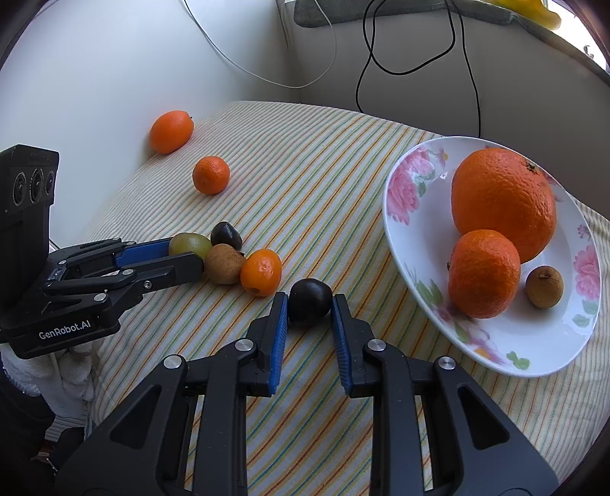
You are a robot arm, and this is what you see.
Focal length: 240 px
- true width of the dark fruit located at (310, 301): 22 millimetres.
